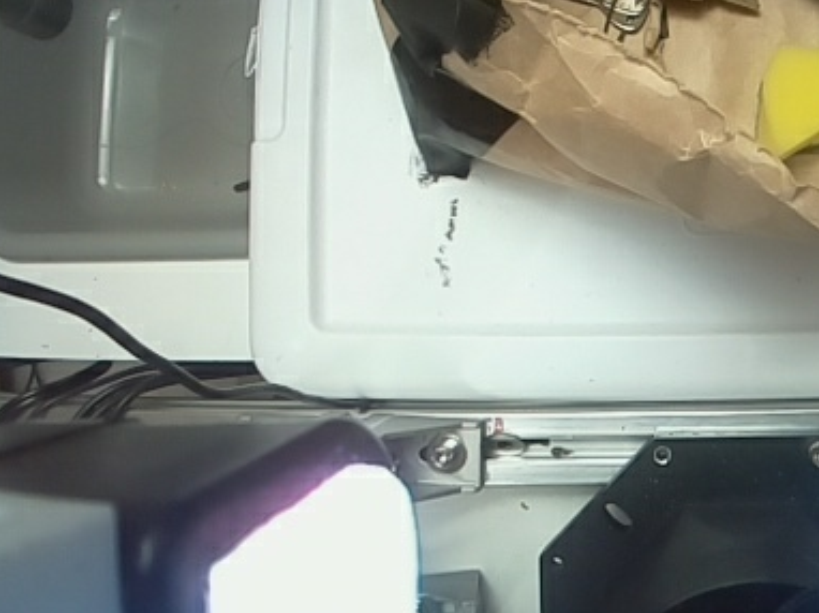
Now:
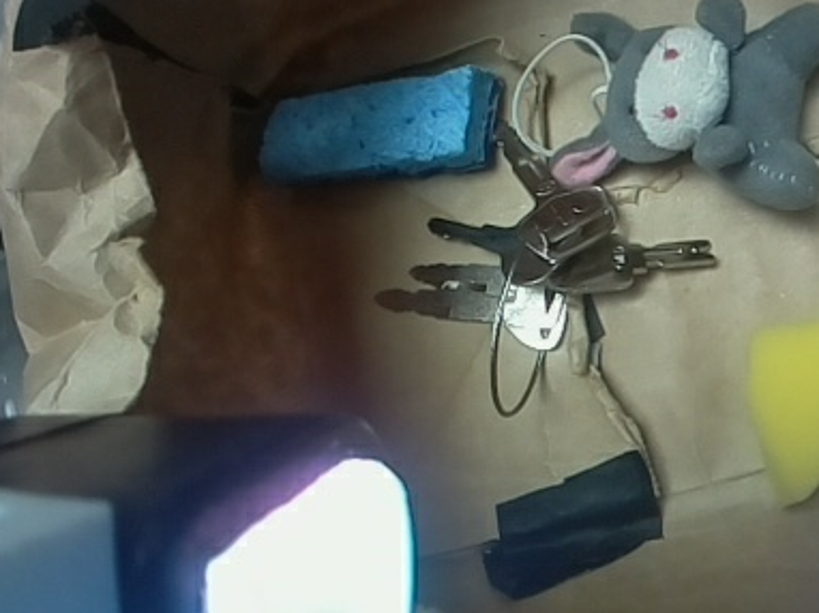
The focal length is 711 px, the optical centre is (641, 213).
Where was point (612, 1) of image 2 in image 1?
out of view
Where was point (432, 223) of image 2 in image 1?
out of view
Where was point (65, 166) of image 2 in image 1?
out of view
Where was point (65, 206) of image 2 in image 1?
out of view
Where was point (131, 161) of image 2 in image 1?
out of view
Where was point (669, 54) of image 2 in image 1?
out of view
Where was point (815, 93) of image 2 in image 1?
out of view
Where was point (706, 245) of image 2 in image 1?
out of view
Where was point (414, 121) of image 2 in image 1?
out of view
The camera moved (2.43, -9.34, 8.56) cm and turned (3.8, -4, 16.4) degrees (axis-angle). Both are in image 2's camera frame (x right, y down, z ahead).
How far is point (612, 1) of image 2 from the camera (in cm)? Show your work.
Match in image 1: out of view, so can't triangulate
Depth ≈ 22.5 cm
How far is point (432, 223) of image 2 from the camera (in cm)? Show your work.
Match in image 1: out of view, so can't triangulate
Depth ≈ 22.2 cm
